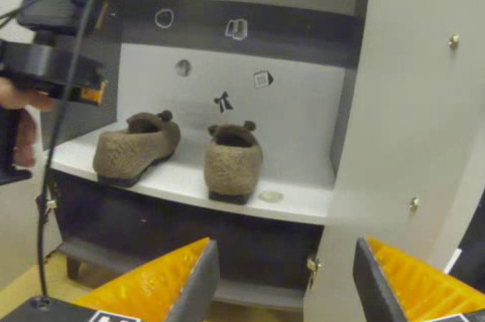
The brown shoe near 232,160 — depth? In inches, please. The brown shoe near 232,160 sits about 15.6in away.
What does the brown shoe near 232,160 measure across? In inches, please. About 2.9in.
